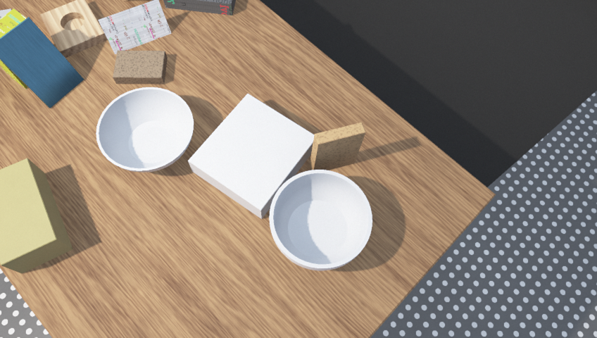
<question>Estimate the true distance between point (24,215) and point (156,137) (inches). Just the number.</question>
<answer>7</answer>
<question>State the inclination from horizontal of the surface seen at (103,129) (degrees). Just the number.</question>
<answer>73</answer>
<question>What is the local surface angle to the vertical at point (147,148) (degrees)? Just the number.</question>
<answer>90</answer>
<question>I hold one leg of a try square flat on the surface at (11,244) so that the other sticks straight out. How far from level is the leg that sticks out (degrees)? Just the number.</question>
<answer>90</answer>
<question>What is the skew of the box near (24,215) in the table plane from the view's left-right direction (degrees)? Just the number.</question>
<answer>61</answer>
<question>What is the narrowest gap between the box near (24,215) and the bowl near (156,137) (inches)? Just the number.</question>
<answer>3</answer>
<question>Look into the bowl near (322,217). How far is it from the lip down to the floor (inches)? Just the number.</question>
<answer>2</answer>
